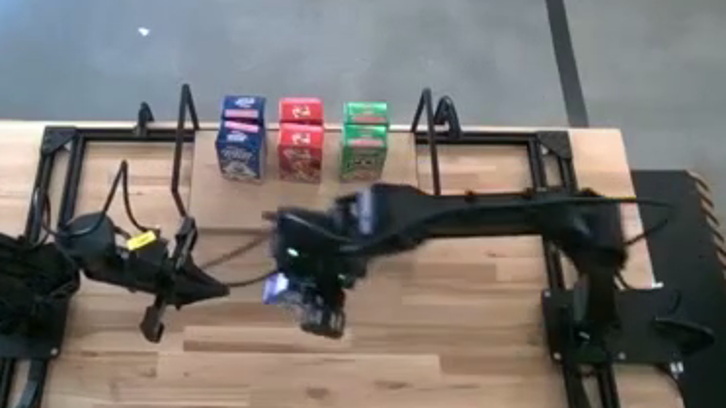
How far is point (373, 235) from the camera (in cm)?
66.9
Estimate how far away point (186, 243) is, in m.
0.917
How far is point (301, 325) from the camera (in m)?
0.799
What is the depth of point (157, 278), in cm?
86.1
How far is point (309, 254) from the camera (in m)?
0.731
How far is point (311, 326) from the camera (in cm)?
79.3
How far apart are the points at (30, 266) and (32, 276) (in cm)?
2.8
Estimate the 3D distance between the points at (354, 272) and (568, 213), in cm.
25.6
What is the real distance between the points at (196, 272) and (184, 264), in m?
0.021
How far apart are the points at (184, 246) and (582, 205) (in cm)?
53.3
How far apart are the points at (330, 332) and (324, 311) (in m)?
0.028
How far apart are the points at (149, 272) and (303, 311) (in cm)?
21.1
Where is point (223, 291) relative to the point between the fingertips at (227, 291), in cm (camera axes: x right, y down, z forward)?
-0.5, -0.1, -0.6
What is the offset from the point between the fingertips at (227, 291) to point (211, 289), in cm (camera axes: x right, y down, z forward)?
-2.1, -0.4, -0.8
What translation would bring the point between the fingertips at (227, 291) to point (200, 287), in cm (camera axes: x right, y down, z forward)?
-3.7, -0.6, -1.0
